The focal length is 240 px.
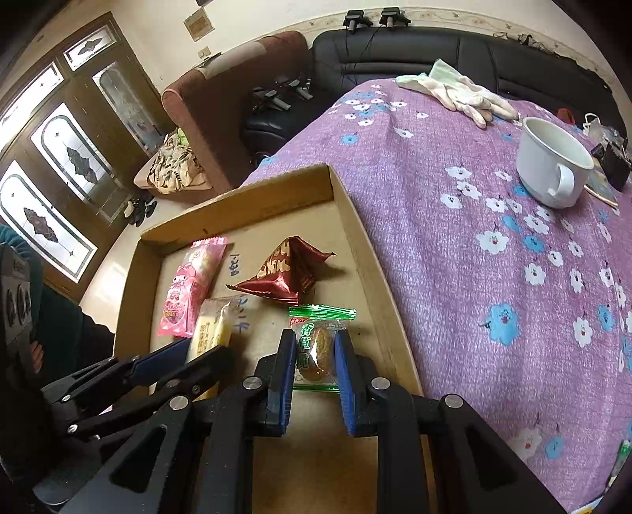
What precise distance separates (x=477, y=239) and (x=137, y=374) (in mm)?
257

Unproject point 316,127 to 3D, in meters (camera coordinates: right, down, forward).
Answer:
(0.007, -0.204, 0.299)

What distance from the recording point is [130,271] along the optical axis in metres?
0.187

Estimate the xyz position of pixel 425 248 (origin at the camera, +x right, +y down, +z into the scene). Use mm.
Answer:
(82, -17, 162)

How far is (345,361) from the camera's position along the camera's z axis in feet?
0.306

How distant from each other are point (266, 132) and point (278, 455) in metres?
1.174

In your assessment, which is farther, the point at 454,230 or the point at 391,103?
the point at 391,103

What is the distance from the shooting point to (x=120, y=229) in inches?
86.24

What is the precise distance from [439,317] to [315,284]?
8.8 cm

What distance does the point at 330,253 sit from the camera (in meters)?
0.171

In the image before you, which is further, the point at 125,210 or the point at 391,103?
the point at 125,210

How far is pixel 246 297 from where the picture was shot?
17.7 centimetres

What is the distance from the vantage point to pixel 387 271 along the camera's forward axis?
16.3 cm

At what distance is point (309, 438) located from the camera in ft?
0.390

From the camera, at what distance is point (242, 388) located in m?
0.077

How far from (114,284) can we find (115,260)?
0.372 m

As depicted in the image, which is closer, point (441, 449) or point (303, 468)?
point (441, 449)

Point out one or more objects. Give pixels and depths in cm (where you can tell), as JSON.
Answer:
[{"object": "brown snack", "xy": [316, 343], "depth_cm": 11.8}, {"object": "tray", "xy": [368, 277], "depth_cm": 14.7}, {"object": "white mug", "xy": [549, 162]}, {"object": "cake", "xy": [211, 328], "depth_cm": 15.7}, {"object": "purple flowered cloth", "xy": [493, 237], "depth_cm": 14.9}]
